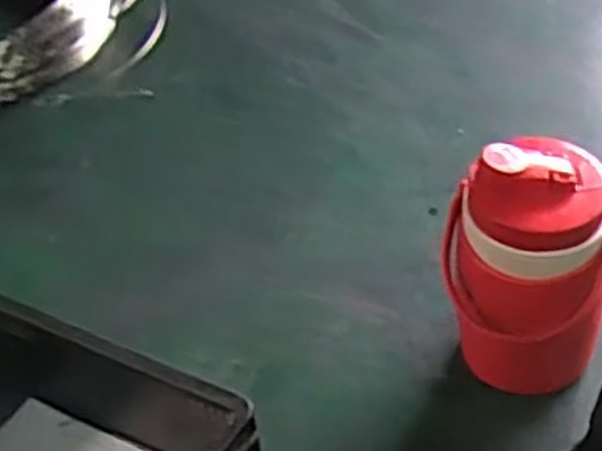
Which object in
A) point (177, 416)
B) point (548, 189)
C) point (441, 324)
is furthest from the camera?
point (441, 324)

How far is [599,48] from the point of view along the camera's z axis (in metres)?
1.16

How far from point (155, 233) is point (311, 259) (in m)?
0.15

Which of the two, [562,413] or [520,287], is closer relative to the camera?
[520,287]

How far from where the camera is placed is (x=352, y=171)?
39.24 inches

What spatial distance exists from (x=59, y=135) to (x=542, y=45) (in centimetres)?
58.1

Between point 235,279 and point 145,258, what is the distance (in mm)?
85

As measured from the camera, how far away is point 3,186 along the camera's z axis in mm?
1025

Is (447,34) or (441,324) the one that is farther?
(447,34)

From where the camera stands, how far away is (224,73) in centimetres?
119.1

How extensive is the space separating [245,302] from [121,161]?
0.27 m

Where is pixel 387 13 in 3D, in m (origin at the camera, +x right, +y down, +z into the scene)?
(0.115, -0.281, 1.240)

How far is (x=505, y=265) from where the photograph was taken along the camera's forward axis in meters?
0.67

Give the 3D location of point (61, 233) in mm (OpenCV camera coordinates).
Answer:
(-215, 8, 945)

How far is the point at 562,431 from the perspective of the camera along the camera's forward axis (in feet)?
2.51

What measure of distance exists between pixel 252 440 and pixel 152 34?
0.70 m

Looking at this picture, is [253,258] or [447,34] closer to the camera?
[253,258]

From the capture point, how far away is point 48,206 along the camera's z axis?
0.99m

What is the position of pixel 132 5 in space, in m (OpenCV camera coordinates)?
(-0.200, -0.276, 1.257)

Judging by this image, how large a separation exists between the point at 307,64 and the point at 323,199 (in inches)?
10.34

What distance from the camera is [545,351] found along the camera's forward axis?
0.69m

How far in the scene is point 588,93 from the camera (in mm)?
1089

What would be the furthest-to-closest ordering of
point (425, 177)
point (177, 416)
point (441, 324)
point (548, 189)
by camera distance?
point (425, 177) > point (441, 324) > point (177, 416) > point (548, 189)
